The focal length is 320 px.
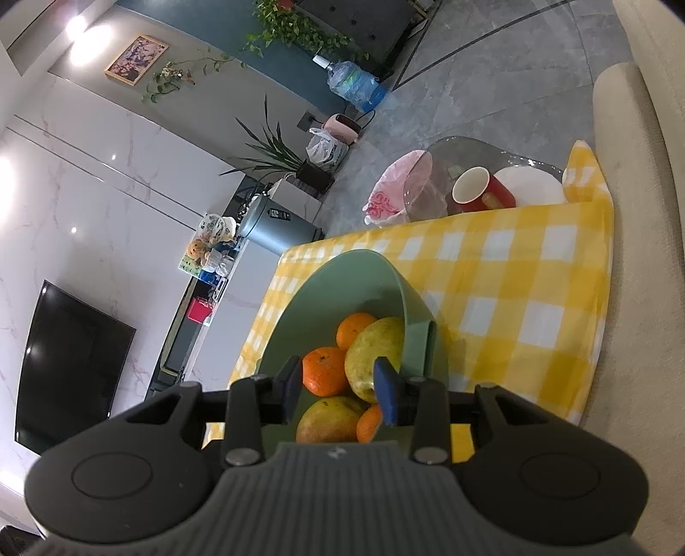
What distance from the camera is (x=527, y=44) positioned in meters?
0.890

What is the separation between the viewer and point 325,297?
309 mm

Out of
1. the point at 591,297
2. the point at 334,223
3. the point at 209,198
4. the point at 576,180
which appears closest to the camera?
the point at 591,297

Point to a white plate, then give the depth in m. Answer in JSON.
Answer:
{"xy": [531, 188], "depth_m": 0.469}

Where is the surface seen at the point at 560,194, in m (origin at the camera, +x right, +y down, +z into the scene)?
(0.365, -0.153, 0.417)

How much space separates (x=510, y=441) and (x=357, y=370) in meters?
0.165

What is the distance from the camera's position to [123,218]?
1.603 m

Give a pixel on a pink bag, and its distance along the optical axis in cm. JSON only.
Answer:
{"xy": [394, 188], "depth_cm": 85.6}

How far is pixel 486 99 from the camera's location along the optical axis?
1002mm

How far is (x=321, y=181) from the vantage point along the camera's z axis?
196.8 centimetres

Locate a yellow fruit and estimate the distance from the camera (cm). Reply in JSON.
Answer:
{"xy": [373, 344], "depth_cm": 21.9}

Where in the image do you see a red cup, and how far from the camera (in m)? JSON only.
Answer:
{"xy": [475, 192], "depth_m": 0.473}

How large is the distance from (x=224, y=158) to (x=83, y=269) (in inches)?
45.48

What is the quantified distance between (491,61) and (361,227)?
3.377ft

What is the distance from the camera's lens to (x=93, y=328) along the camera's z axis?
1.473m

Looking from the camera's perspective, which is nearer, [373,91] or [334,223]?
[334,223]

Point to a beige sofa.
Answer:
(642, 213)

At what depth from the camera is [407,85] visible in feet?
5.697

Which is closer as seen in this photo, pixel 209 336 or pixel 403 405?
pixel 403 405

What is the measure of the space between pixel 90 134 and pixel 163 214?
0.806 m

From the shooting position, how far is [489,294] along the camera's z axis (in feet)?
0.731

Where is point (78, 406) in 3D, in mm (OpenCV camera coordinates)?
(-1600, 735, 1407)
